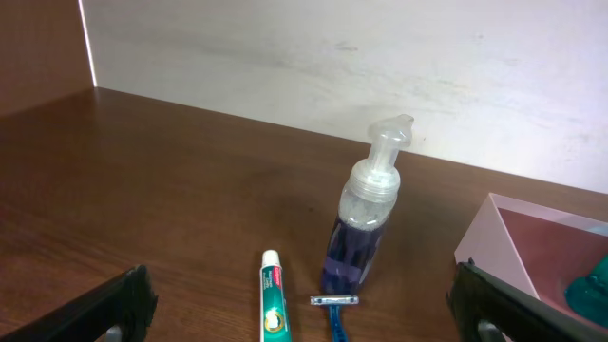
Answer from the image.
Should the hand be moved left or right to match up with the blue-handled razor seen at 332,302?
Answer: right
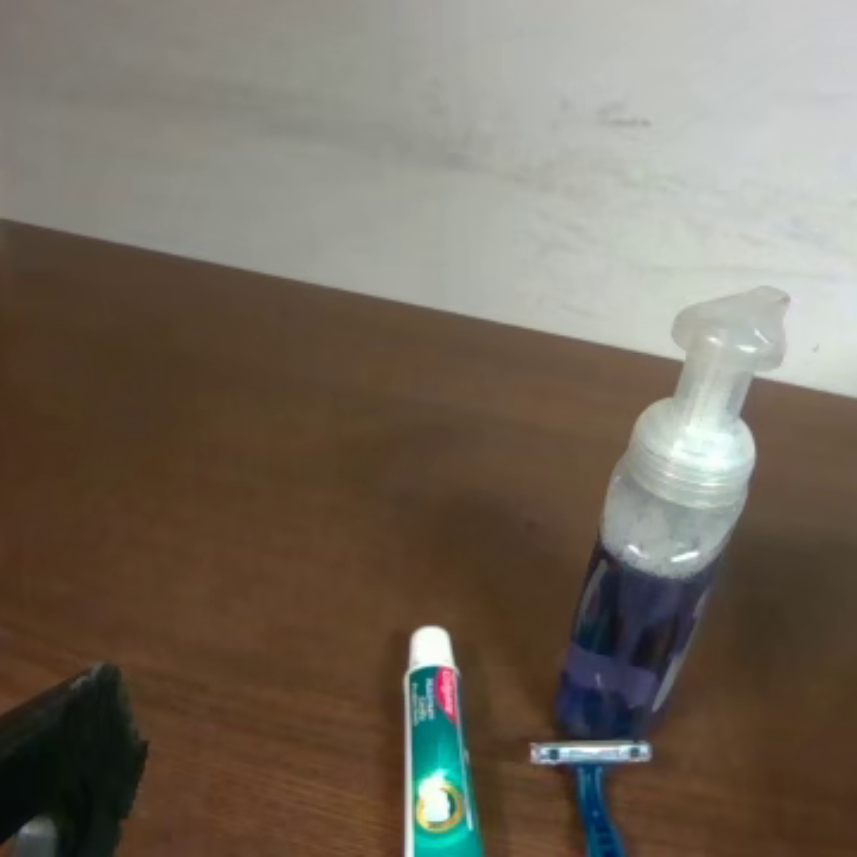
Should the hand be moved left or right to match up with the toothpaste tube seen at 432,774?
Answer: left
